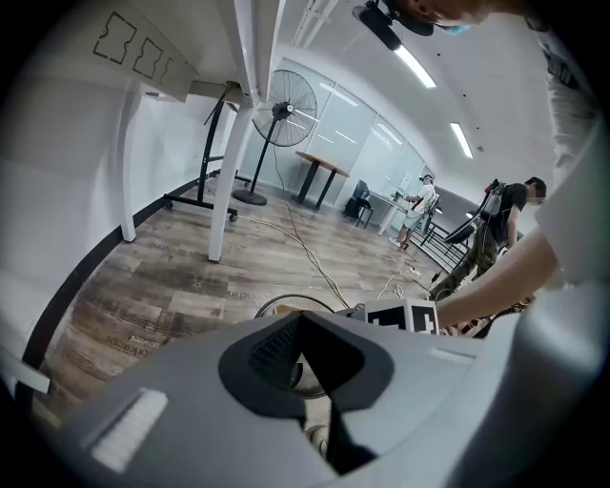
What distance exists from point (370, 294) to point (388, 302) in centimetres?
95.6

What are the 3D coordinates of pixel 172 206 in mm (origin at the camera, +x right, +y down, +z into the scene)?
(-978, -270, 854)

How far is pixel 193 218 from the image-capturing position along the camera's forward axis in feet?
2.88

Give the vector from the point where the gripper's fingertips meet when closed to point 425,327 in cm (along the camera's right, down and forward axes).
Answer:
(12.1, 3.7, 0.1)

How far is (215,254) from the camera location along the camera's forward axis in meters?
0.65

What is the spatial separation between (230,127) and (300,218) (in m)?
1.80

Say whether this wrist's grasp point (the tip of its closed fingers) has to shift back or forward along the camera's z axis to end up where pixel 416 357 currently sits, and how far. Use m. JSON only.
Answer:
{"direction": "back", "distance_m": 0.065}

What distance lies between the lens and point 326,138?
2512mm

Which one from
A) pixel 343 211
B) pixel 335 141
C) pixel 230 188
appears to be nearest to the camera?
pixel 230 188

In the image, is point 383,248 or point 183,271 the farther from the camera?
point 383,248

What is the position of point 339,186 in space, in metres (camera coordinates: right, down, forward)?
(0.849, -1.281, 3.132)

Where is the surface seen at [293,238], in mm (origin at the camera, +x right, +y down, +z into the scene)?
(-82, -28, 1216)

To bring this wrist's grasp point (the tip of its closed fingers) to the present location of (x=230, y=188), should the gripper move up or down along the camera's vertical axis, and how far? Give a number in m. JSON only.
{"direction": "up", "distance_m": 0.263}

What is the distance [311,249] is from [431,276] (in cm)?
247.9

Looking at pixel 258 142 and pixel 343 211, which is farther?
pixel 343 211

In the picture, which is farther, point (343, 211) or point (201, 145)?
point (343, 211)

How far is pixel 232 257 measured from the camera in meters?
0.75

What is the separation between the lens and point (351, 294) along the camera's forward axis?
889 millimetres

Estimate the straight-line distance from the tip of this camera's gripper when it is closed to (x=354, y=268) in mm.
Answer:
1193

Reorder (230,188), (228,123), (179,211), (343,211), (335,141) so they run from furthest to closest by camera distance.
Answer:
(343,211), (335,141), (228,123), (179,211), (230,188)

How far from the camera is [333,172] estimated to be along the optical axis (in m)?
2.34

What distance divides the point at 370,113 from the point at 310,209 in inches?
102.57

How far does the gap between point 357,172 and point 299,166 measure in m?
1.38

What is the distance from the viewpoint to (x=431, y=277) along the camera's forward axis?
2.01 m

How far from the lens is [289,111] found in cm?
117.4

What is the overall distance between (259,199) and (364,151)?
270.9cm

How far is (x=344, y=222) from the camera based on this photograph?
2483 mm
